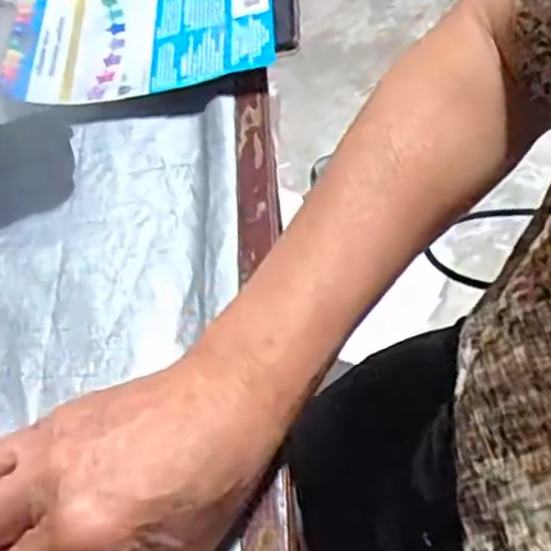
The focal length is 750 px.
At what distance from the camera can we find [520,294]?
1.048 feet

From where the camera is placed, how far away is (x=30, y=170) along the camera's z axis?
45.3cm

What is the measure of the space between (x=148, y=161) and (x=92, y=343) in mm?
129

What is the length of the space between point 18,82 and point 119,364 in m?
0.217

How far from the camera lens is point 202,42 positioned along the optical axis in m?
0.482

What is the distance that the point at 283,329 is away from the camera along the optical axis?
0.316 meters

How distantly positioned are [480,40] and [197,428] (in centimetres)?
22.4

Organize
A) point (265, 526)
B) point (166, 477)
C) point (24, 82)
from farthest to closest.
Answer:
1. point (24, 82)
2. point (265, 526)
3. point (166, 477)

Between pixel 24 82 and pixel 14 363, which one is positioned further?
pixel 24 82

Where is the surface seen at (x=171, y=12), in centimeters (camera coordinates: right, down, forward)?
(-7.4, -18.8, 51.7)

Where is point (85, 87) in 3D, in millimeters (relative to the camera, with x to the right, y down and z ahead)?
(-125, -124, 479)

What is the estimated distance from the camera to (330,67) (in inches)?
61.86

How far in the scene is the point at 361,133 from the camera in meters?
0.352

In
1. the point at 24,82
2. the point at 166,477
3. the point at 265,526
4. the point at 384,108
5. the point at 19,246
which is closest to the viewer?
the point at 166,477

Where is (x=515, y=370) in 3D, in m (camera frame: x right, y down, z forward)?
(0.102, 0.040, 0.326)

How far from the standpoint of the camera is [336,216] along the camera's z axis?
33.7cm

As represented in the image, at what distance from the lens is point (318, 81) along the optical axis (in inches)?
60.12

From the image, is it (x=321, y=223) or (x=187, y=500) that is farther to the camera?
(x=321, y=223)

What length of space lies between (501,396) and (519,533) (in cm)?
5.6

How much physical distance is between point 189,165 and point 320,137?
1.053 m

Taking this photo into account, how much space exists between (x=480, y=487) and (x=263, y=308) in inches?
5.08

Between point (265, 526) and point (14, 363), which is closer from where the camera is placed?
point (265, 526)

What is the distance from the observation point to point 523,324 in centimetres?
31.9
